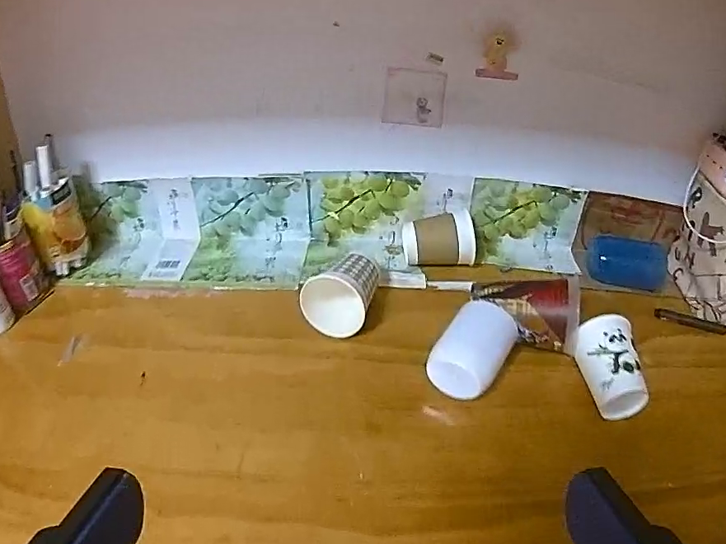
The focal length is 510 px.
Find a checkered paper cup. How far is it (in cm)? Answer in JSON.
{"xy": [340, 295], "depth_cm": 50.7}
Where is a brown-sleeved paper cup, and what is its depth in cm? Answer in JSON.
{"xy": [441, 239], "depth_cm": 58.2}
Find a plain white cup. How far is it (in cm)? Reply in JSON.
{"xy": [470, 349], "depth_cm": 44.4}
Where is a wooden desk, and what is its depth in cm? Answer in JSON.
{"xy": [266, 519], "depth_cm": 37.4}
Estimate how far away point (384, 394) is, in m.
0.470
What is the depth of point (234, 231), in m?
0.660
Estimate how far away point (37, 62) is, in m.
0.492
